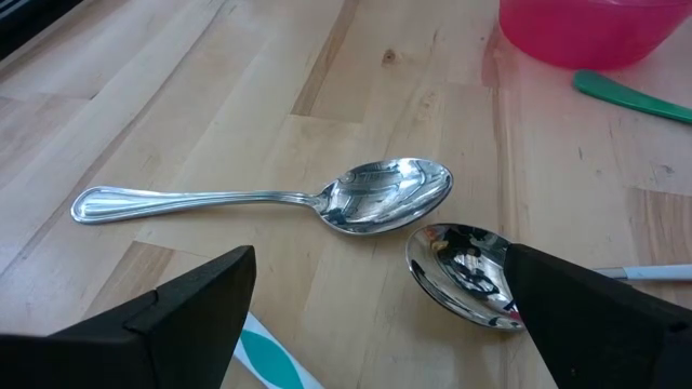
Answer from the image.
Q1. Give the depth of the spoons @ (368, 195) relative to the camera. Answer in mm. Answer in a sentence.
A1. The spoons @ (368, 195) sit about 156 mm away.

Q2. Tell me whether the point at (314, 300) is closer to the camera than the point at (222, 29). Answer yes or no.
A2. yes

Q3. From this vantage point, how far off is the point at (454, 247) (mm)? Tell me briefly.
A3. 136 mm from the camera.

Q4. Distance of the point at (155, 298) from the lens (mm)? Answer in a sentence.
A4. The point at (155, 298) sits about 71 mm away.

